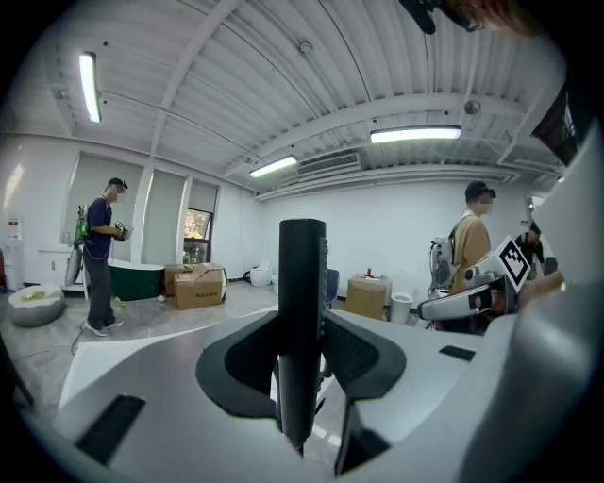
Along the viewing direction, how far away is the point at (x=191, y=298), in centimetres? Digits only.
176.5
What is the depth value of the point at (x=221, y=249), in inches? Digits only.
131.4
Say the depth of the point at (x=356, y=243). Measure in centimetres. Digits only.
278.5
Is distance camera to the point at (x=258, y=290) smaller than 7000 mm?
Yes.
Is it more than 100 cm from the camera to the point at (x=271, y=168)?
Yes.
